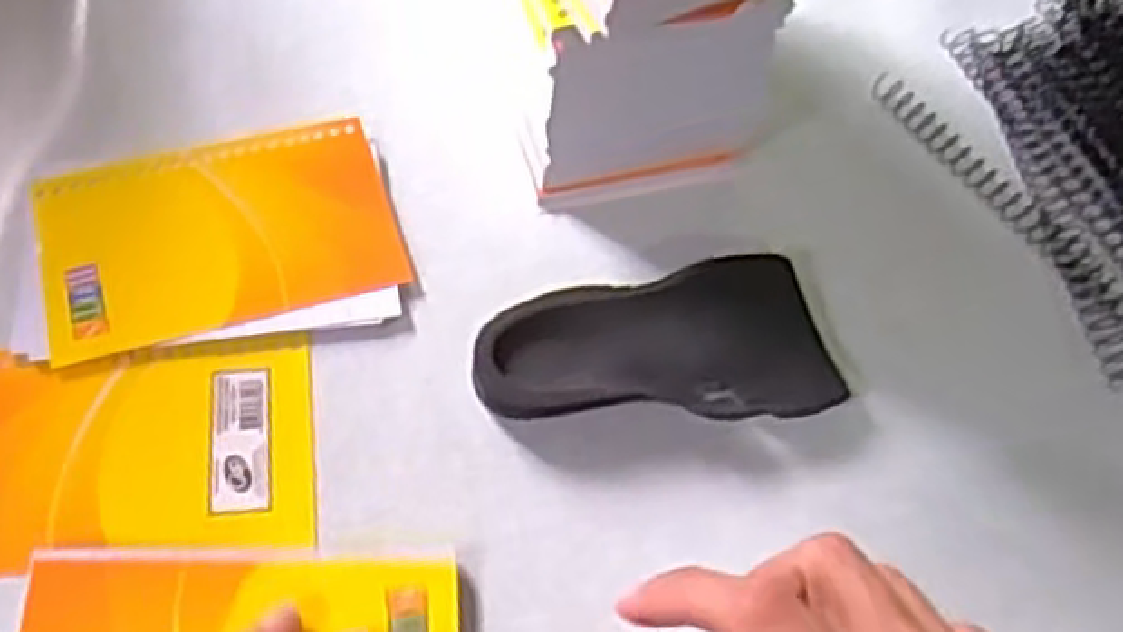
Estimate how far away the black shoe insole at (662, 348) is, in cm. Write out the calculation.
Opposite edges: (470, 360), (827, 346)
Actual size ≈ 12.1 cm
Apparent size = √((827 - 470)² + (360 - 346)²) = 357 px
Focal length ≈ 1200 px
Depth = focal length · actual size / apparent size = 1200 · 12.1 / 357 = 40.7 cm
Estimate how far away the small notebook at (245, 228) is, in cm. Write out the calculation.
Opposite edges: (38, 275), (391, 198)
Actual size ≈ 13.5 cm
Apparent size = √((391 - 38)² + (275 - 198)²) = 361 px
Depth = focal length · actual size / apparent size = 1200 · 13.5 / 361 = 44.9 cm
